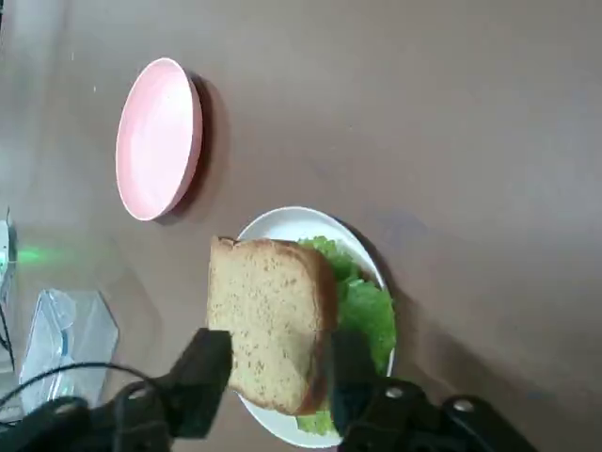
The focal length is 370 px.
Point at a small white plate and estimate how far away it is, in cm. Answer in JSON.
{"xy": [285, 223], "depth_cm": 30.7}
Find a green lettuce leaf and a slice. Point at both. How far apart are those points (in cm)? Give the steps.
Green lettuce leaf: pixel (364, 305), depth ≈ 22.6 cm
Slice: pixel (273, 287), depth ≈ 23.4 cm
Offset in the image plane ≈ 5.8 cm
Depth offset = 23.4 − 22.6 = 0.8 cm
Straight-line distance = √(offset in the image plane² + depth offset²) = √(5.8² + 0.8²) = 5.9 cm
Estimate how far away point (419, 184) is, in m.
0.243
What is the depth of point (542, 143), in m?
0.198
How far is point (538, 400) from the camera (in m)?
0.193
